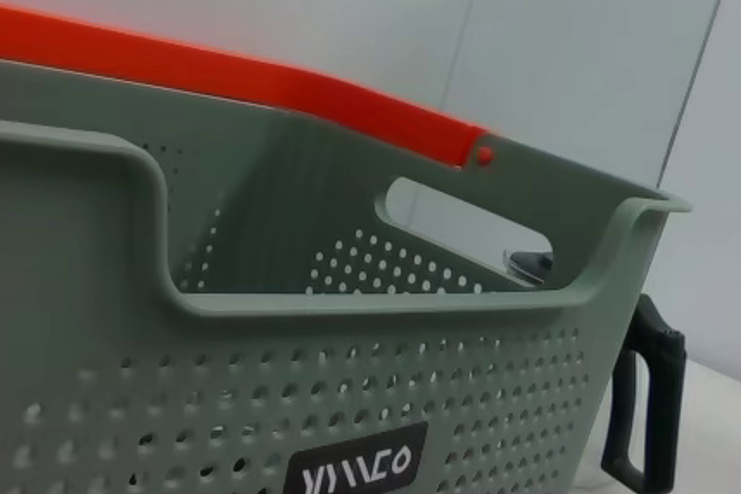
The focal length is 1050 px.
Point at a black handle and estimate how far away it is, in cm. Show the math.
Location: (648, 417)
Edge pixels: (635, 493), (659, 313)
Size in the image = √((659 - 635)² + (493 - 313)²) = 182 px
True size ≈ 10.0 cm
Distance = focal length × true size / size in the image = 1050 × 10.0 / 182 = 57.7 cm
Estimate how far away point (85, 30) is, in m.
0.482
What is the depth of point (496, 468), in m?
0.375
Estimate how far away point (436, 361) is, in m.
0.322
